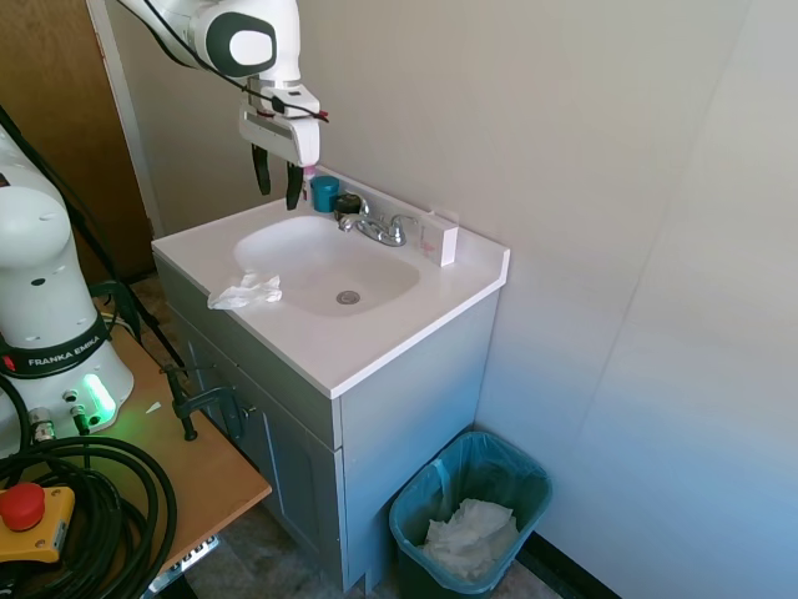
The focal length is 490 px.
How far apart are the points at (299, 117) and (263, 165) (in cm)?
16.7
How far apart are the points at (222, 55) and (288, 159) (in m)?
0.197
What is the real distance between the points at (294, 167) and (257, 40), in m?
0.206
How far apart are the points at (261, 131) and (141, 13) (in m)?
0.236
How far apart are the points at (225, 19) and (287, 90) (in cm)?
14.1
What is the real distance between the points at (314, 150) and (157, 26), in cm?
28.1
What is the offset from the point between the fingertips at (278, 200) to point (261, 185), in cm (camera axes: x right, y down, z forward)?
-3.5, -3.0, 0.5
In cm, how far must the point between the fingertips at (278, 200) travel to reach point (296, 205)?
4.8
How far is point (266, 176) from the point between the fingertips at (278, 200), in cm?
5.3
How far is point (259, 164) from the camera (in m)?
0.917
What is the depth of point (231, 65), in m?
0.702
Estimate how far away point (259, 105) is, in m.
0.803
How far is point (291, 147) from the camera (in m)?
0.821
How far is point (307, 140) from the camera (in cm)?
80.2
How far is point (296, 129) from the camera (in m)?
0.785
